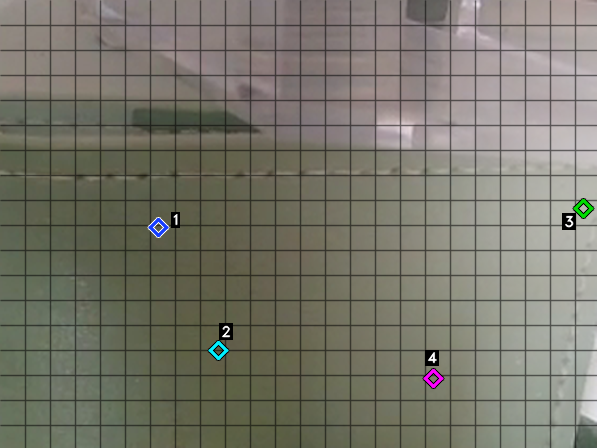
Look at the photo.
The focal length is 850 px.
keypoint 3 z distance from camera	0.09 metres.
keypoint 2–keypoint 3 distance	0.04 metres.
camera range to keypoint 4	0.09 metres.
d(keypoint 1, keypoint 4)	0.03 metres.
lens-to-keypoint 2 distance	0.09 metres.
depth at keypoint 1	0.08 metres.
